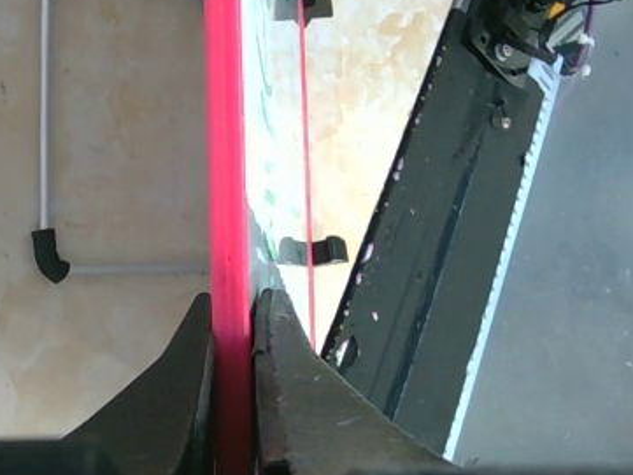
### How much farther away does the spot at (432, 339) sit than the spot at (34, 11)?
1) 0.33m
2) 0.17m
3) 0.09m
2) 0.17m

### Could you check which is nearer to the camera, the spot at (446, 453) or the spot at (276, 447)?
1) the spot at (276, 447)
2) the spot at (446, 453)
1) the spot at (276, 447)

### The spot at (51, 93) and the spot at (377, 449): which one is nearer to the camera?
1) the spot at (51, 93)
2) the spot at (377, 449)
2) the spot at (377, 449)

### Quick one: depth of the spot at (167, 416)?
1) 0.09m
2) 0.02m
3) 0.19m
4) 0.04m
1) 0.09m

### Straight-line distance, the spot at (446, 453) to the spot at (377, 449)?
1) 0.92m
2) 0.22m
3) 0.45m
3) 0.45m

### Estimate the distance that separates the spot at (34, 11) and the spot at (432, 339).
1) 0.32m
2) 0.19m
1) 0.32m

